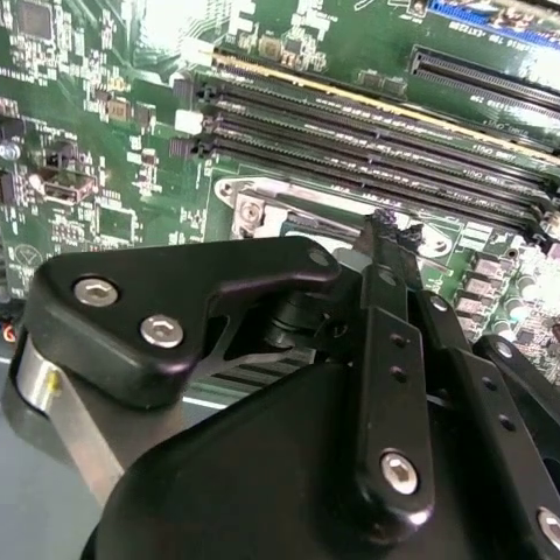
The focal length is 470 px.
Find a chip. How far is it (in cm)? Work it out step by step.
Pixel: (33, 16)
Edge pixels: (18, 20), (51, 20)
Apparent span = 51 - 18 = 33 px
Actual span ≈ 1.2 cm
Distance = focal length * actual span / apparent span = 470 * 1.2 / 33 = 17.1 cm
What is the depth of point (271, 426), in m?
0.069
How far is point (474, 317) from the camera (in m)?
0.221
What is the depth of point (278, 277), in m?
0.099
